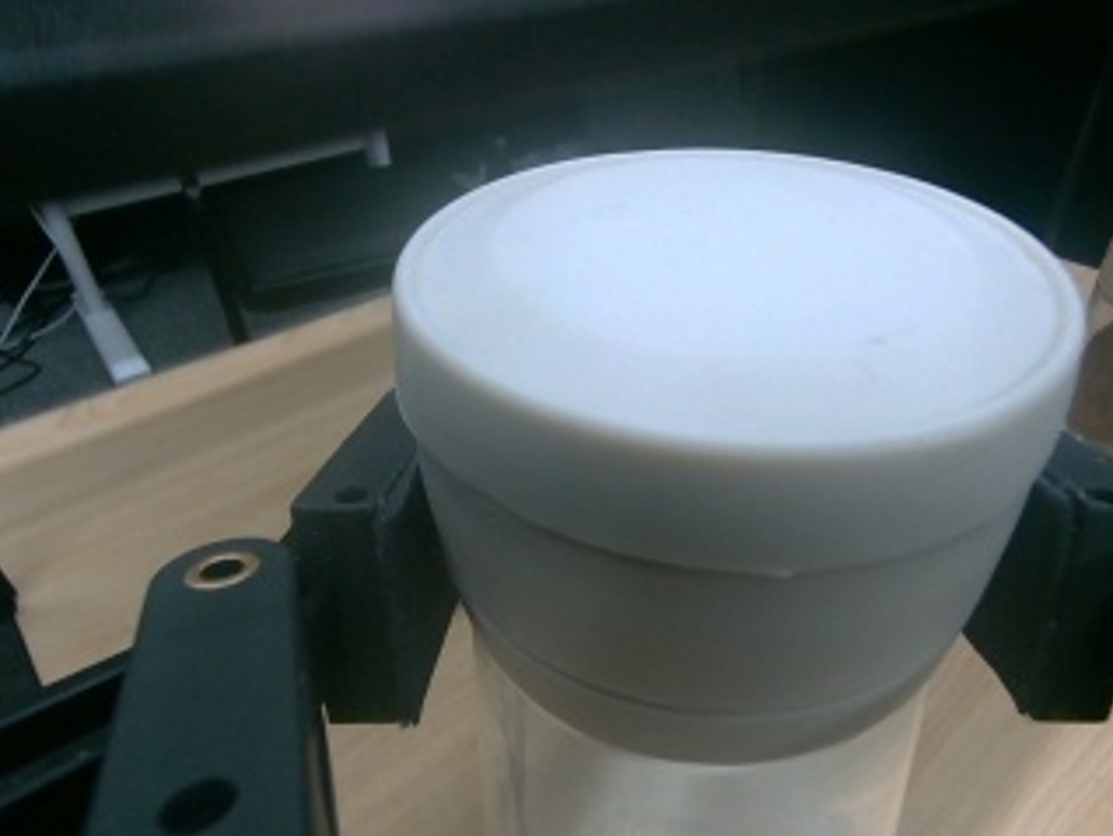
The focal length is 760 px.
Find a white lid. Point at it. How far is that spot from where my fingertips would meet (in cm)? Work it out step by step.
Where the fingertips would meet: at (695, 470), depth ≈ 11.4 cm
White lid: at (740, 344), depth ≈ 6.4 cm
Ahead = object depth - fingertip depth = 6.4 - 11.4 = -5.0 cm
Right of the fingertips ≈ 0.0 cm
Down from the fingertips ≈ -1.4 cm
Straight-line distance = sqrt(ahead^2 + right^2 + down^2) = sqrt((-5.0)^2 + 0.0^2 + (-1.4)^2) = 5.2 cm
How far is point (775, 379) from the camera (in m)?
0.060
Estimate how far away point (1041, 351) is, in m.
0.064
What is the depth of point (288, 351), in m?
0.420
